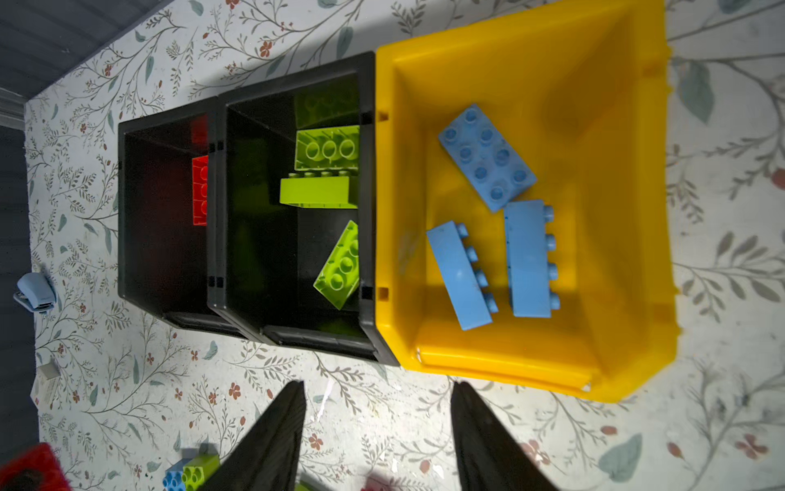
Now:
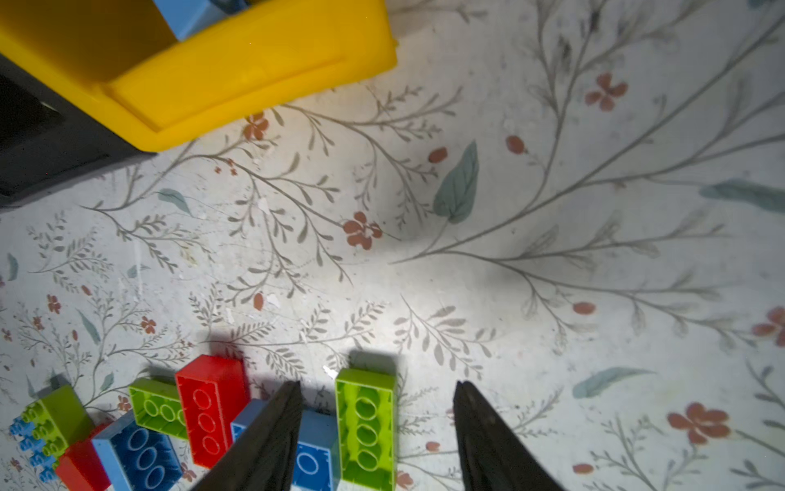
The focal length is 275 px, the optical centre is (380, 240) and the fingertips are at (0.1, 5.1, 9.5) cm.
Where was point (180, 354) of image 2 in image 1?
[336, 475]
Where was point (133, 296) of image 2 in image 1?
[310, 415]
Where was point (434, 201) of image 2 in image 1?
[600, 459]
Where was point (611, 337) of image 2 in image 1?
out of view
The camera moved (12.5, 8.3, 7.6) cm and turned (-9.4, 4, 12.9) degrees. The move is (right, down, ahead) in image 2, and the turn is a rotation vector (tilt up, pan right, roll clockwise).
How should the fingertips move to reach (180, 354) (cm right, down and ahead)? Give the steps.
Match in image 1: (336, 475)
Lens distortion: small
Without the rotation = (336, 475) rotated by (9.4, -4, -12.9) degrees = (366, 413)
Parallax in x = 366 − 180 = 186 px
Pixels from centre = 366 − 380 = -14 px
Depth = (focal length × move right − pixels from centre × move ahead) / parallax = (275 × 12.5 − (-14) × 7.6) / 186 = (3437.5 − (-106.4)) / 186 = 3543.9 / 186 = 19.1 cm
Right of the camera ≈ -13.9 cm
Down from the camera ≈ 7.4 cm
Offset = (right, down, depth) − fingertips = (-13.9, 7.4, 19.1) − (0.1, 5.1, 9.5) = (-14.0, 2.3, 9.6) cm
Would the fingertips close on that exact spot? no
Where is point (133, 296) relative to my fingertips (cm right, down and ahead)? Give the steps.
Match in image 1: (310, 415)
Lens distortion: small
Without the rotation = (310, 415) rotated by (9.4, -4, -12.9) degrees = (330, 371)
Parallax in x = 330 − 133 = 197 px
Pixels from centre = 330 − 380 = -50 px
Depth = (focal length × move right − pixels from centre × move ahead) / parallax = (275 × 12.5 − (-50) × 7.6) / 197 = (3437.5 − (-380)) / 197 = 3817.5 / 197 = 19.4 cm
Right of the camera ≈ -17.5 cm
Down from the camera ≈ 3.7 cm
Offset = (right, down, depth) − fingertips = (-17.5, 3.7, 19.4) − (0.1, 5.1, 9.5) = (-17.6, -1.4, 9.9) cm
Would the fingertips close on that exact spot? no
